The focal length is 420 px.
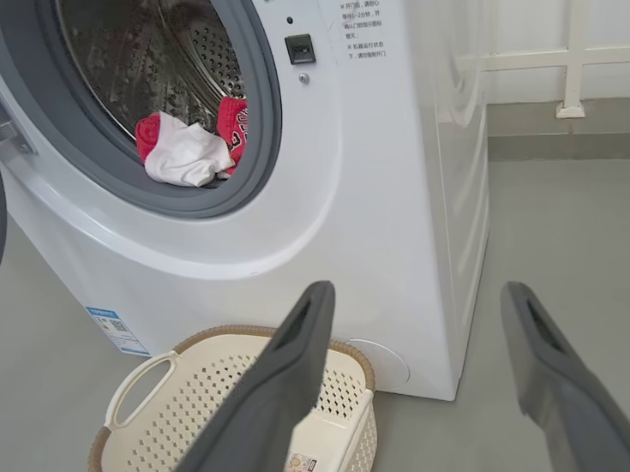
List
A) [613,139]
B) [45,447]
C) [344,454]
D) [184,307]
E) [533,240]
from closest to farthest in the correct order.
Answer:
[344,454] < [184,307] < [45,447] < [533,240] < [613,139]

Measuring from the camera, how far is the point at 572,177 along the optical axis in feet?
3.201

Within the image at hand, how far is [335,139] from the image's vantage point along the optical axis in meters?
0.398

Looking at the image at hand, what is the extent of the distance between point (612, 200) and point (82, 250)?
101.6 centimetres

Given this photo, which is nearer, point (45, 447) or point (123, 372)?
point (45, 447)

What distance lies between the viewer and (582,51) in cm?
101.8

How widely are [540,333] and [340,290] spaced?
414mm

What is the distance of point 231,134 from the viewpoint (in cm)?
54.5

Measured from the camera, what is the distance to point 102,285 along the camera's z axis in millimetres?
699

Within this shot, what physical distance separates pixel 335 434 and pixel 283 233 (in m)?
0.299

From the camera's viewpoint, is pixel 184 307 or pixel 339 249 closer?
pixel 339 249

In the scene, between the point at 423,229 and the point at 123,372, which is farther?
the point at 123,372

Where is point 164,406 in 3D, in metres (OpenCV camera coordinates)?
(-0.196, 0.226, 0.589)

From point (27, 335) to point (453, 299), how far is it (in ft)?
3.081

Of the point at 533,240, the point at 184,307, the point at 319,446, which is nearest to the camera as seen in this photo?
the point at 319,446

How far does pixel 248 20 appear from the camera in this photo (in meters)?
0.373

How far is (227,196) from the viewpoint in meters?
0.502

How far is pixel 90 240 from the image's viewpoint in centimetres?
63.3

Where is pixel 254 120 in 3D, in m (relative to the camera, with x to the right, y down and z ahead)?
(-0.055, -0.109, 0.426)

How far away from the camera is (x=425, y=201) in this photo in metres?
0.376

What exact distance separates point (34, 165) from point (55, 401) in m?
0.438

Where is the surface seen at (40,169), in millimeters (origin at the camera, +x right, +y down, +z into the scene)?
(-343, -83, 614)

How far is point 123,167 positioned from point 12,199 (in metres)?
0.180
